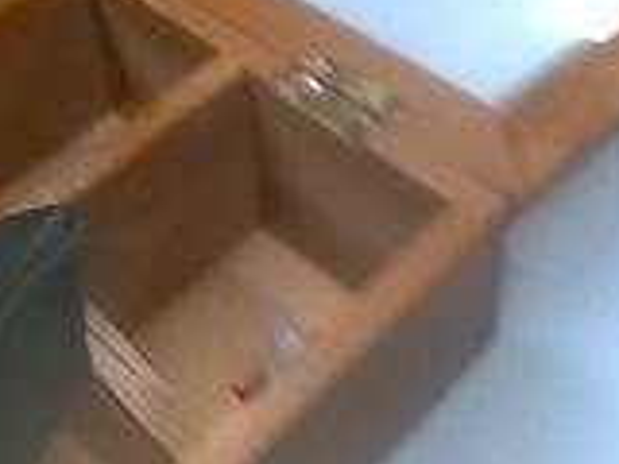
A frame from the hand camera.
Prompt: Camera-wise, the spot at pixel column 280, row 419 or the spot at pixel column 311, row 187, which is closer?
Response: spot at pixel column 280, row 419

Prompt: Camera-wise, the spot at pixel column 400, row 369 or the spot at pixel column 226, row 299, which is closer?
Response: spot at pixel column 400, row 369

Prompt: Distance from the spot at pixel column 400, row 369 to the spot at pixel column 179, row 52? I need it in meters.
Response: 0.092

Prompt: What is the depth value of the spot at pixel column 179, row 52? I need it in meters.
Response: 0.195

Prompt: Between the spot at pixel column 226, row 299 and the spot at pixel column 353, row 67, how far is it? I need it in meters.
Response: 0.062

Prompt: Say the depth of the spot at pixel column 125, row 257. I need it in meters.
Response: 0.180

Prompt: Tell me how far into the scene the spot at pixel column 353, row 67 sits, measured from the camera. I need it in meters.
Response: 0.175

